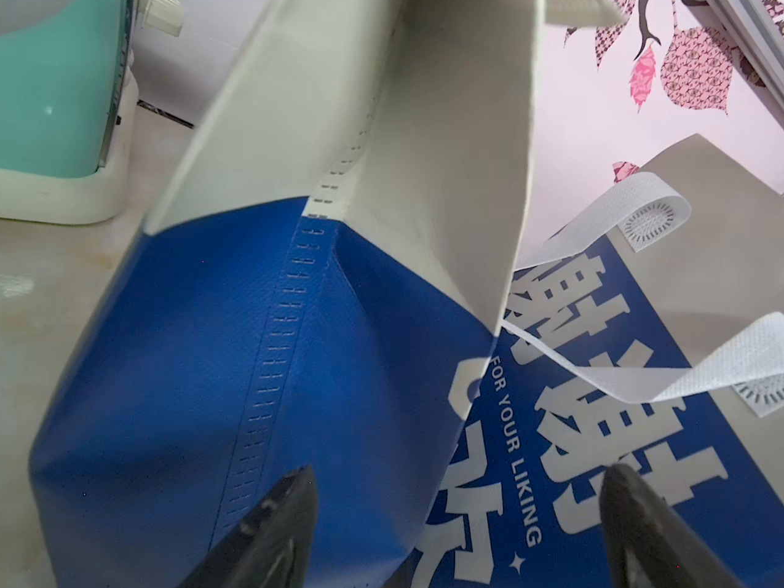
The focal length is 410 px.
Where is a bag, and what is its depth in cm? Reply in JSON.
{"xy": [287, 340], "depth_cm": 11.1}
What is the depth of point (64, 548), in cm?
11.4
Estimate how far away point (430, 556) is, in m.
0.202
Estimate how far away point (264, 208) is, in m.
0.084
